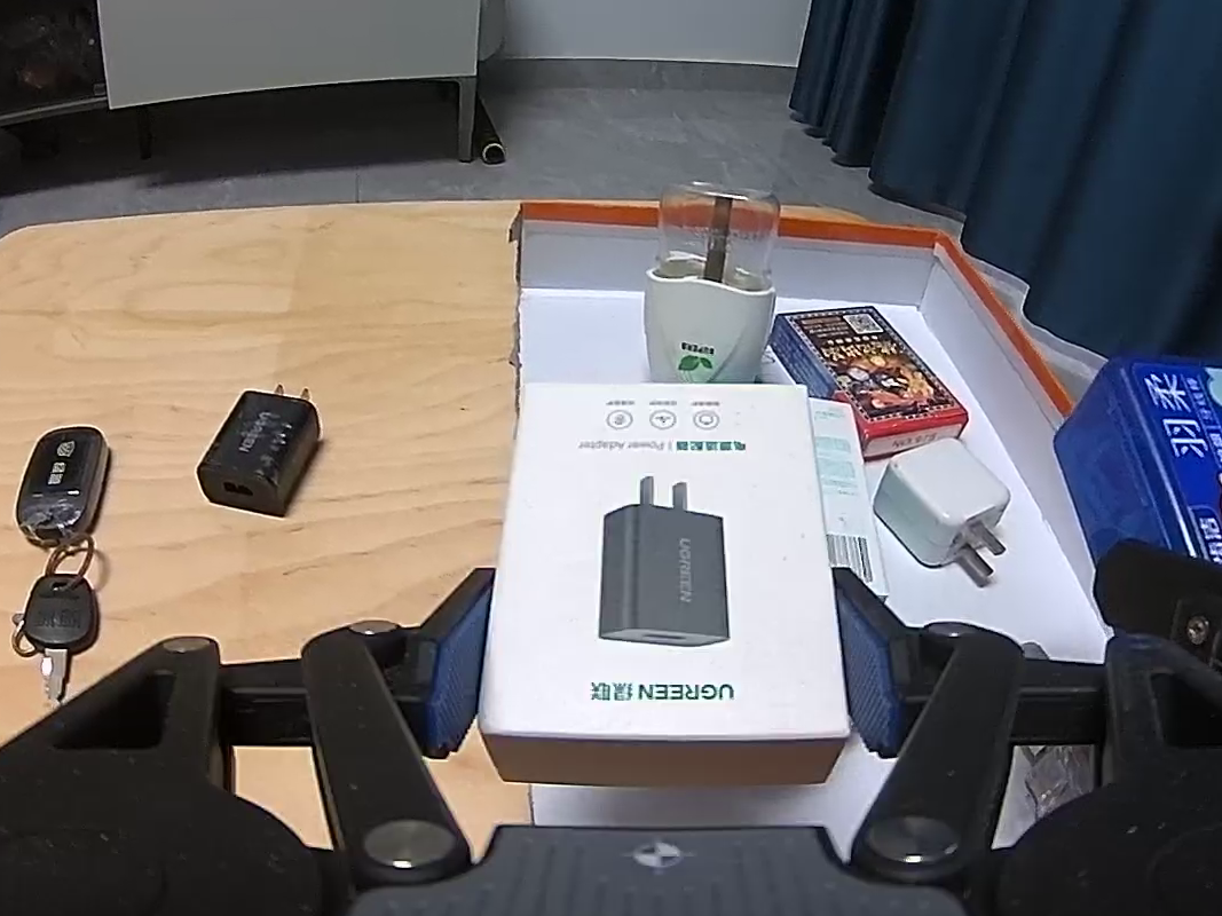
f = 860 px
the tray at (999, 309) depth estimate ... 38.9 cm
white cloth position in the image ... white cloth not found
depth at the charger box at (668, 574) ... 13.7 cm
